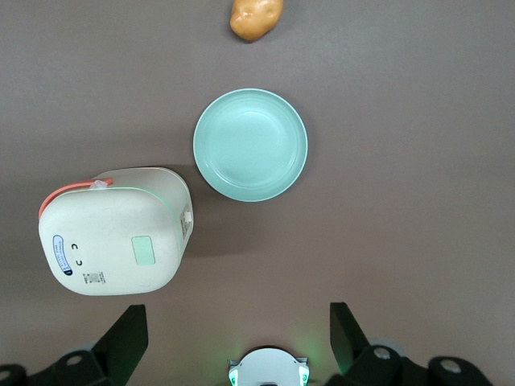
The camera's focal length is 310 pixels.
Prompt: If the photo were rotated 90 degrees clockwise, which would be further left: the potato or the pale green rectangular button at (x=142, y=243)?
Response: The pale green rectangular button.

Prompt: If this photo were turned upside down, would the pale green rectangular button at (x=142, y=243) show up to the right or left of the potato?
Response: Right.

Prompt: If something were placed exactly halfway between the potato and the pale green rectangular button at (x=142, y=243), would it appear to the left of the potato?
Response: Yes.

